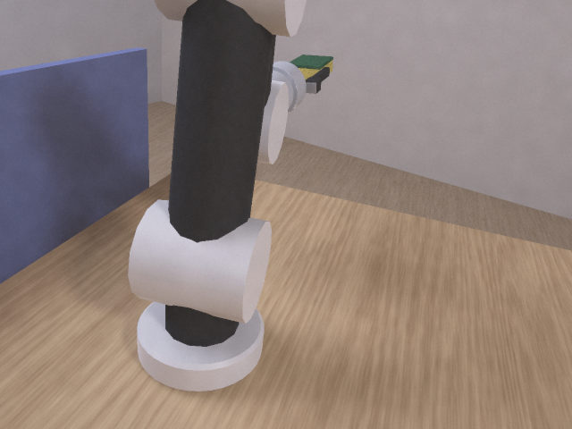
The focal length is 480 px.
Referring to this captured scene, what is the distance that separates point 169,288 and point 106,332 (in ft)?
0.472

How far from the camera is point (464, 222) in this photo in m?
2.462

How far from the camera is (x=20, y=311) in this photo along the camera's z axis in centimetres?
54.0

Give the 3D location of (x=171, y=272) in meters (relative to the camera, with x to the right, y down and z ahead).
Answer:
(-0.102, 0.051, 0.427)

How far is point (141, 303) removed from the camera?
0.576 metres

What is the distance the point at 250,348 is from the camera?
480mm

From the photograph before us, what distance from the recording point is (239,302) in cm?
42.1

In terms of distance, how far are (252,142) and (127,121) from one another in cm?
58.1

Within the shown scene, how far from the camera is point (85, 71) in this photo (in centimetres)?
77.4

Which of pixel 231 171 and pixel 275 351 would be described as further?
pixel 275 351

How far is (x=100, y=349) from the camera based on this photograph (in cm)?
50.3

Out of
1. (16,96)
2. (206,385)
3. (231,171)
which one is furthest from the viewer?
(16,96)

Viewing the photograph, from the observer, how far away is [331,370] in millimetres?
512

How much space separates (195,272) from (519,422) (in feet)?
1.163

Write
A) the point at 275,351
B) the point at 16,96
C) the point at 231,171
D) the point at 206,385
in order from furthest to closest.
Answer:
the point at 16,96
the point at 275,351
the point at 206,385
the point at 231,171

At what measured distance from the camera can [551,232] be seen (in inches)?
97.41

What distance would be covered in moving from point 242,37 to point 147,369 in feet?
1.063

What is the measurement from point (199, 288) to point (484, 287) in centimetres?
45.5

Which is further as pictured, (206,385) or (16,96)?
(16,96)

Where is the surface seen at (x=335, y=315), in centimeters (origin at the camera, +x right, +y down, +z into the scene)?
(6.2, 12.6, 59.8)

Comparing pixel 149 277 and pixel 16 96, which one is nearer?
pixel 149 277

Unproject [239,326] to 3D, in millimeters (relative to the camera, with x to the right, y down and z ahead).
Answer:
(-50, 119, 506)
